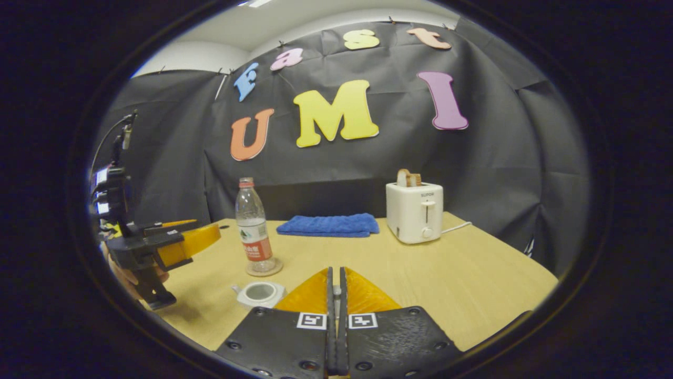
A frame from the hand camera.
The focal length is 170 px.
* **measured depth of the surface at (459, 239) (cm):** 39.3
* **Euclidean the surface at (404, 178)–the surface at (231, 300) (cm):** 57.0
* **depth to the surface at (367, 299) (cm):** 8.8
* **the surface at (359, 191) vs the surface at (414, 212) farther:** surface at (359, 191)
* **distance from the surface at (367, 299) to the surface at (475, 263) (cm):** 34.6
